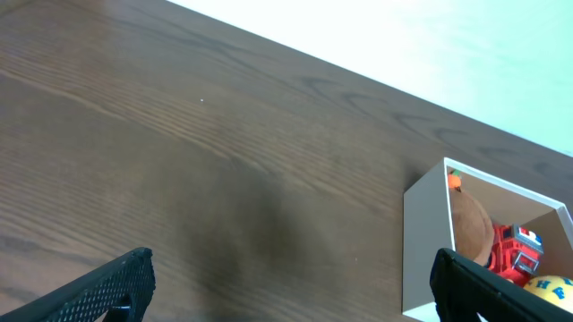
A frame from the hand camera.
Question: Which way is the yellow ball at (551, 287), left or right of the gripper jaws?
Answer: right

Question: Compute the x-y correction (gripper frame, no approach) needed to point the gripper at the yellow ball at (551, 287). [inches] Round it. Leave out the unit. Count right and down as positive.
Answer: 12, 8

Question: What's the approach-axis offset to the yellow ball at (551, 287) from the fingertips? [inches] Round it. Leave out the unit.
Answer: 6

